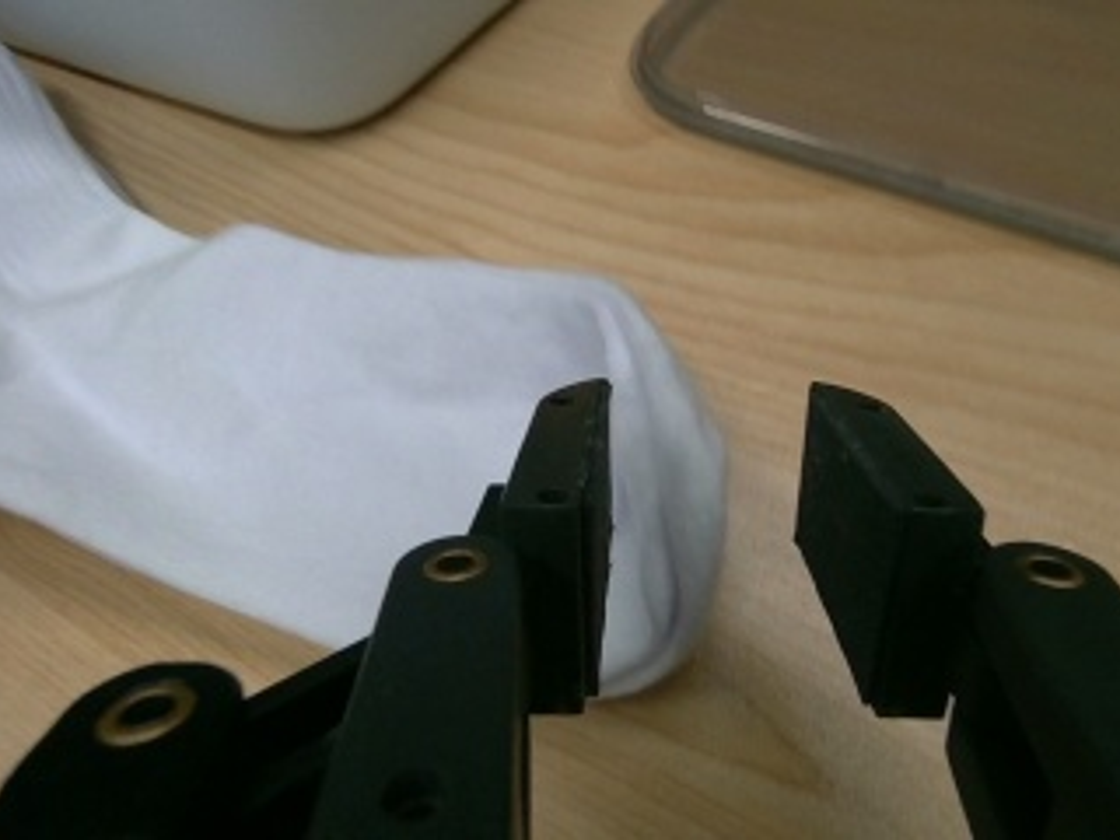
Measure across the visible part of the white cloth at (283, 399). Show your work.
Actual size ≈ 7.9 cm
Opposite edges: (214, 601), (334, 253)
Apparent size = √((334 - 214)² + (601 - 253)²) = 368 px
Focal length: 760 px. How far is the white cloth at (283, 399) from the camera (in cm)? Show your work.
Distance = focal length × actual size / apparent size = 760 × 7.9 / 368 = 16.3 cm
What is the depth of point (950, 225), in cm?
18.3
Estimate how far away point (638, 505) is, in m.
0.127
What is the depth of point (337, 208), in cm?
20.0
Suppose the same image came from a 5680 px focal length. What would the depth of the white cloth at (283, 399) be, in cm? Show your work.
Distance = focal length × actual size / apparent size = 5680 × 7.9 / 368 = 121.9 cm
